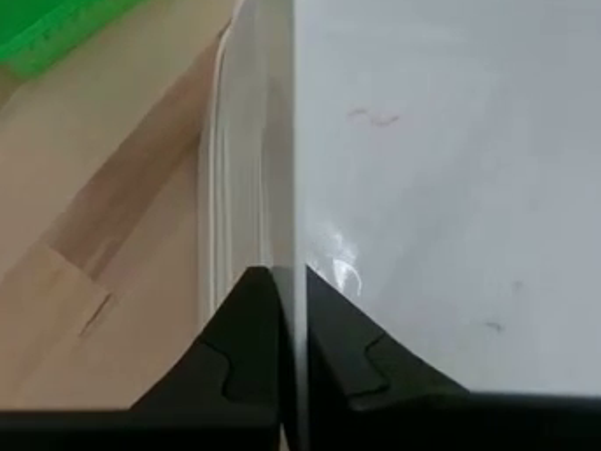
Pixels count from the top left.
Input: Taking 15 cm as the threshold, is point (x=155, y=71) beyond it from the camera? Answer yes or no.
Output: yes
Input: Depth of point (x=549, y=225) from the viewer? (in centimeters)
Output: 21.9
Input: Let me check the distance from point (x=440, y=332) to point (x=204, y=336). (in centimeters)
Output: 13.6
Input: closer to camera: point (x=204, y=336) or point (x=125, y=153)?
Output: point (x=204, y=336)
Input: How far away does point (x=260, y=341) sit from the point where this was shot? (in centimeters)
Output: 7.4
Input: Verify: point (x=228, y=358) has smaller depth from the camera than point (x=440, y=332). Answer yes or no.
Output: yes
